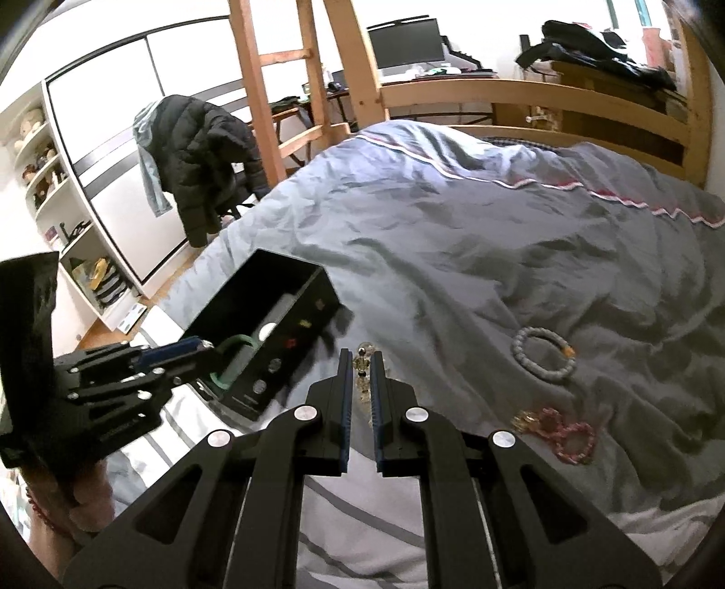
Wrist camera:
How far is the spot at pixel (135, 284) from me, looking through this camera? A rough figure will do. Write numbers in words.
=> one hundred fifty-four centimetres
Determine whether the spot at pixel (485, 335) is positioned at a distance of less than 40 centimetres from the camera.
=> yes
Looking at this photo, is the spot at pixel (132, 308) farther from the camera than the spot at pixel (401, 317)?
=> yes
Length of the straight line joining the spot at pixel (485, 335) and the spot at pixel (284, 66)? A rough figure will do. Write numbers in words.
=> two hundred sixty-one centimetres
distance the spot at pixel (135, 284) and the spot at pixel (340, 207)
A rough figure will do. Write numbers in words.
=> one hundred ninety-four centimetres
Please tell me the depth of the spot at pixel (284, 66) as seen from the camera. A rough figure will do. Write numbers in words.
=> one hundred seventy-six centimetres
